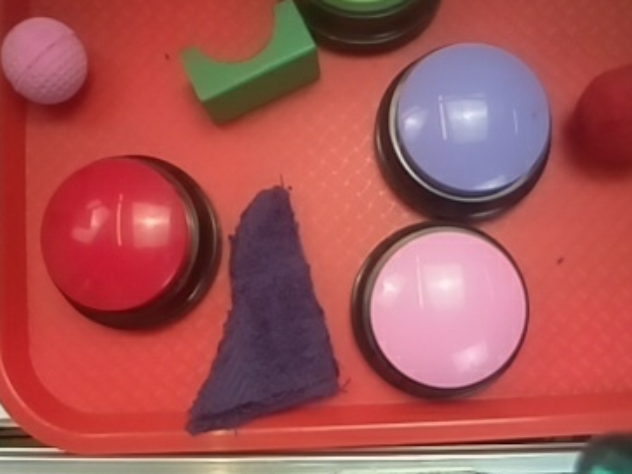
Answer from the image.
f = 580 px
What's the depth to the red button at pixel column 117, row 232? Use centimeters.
26.4 centimeters

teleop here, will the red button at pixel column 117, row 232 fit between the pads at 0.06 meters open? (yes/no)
no

